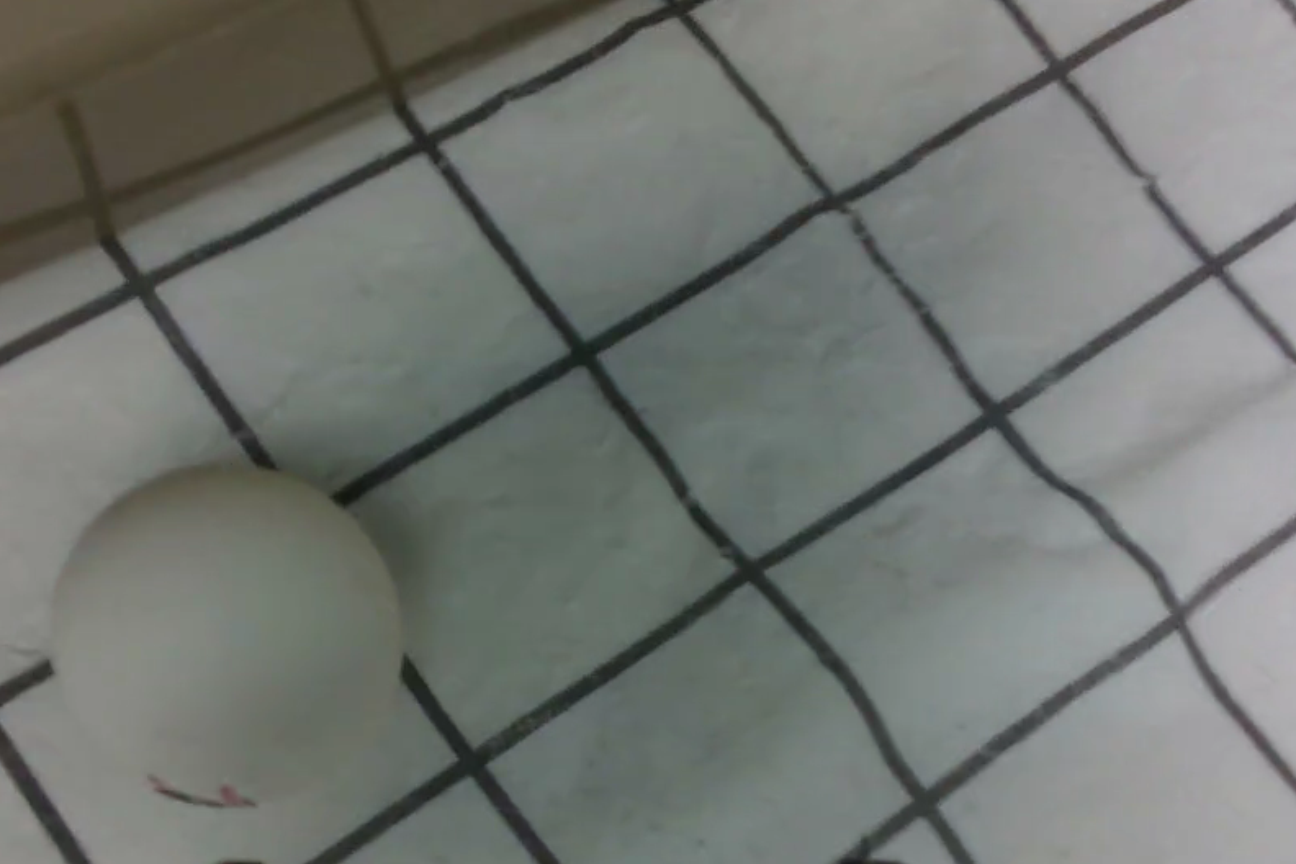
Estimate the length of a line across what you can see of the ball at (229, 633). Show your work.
Physical span ~ 4.2 cm
Edges: (106, 510), (353, 758)
Apparent span = sqrt((353 - 106)**2 + (758 - 510)**2) = 350 px
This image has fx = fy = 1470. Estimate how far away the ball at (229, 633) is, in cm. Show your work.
Depth = focal length * physical span / apparent span = 1470 * 4.2 / 350 = 17.6 cm
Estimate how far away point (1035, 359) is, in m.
0.226
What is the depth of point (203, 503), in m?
0.175
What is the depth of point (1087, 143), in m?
0.240
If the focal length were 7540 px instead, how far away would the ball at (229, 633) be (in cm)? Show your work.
Depth = focal length * physical span / apparent span = 7540 * 4.2 / 350 = 90.5 cm
